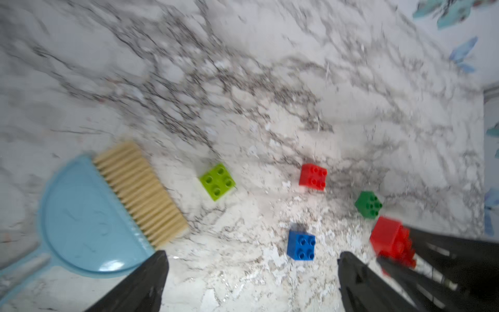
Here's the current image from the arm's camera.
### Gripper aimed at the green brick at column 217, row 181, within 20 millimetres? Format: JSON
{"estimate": false}

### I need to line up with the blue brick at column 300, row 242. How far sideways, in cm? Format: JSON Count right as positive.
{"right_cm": 6.6}

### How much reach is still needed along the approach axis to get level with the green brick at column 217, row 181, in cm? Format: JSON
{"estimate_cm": 11.1}

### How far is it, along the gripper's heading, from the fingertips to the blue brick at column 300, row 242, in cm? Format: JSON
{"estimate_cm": 10.3}

